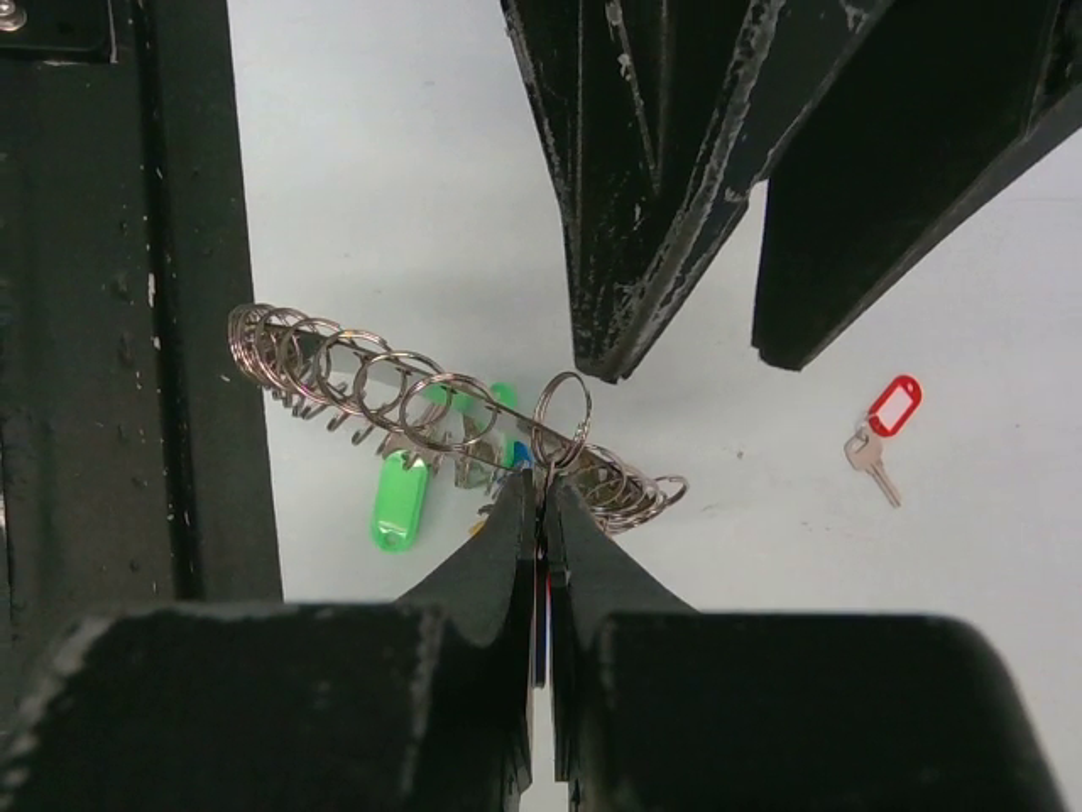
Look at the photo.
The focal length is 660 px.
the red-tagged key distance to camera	41.4 centimeters.
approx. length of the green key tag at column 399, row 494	4.0 centimeters.
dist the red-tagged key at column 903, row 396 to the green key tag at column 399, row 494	31.5 centimeters.
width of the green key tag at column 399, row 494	2.2 centimeters.
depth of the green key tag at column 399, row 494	30.8 centimeters.
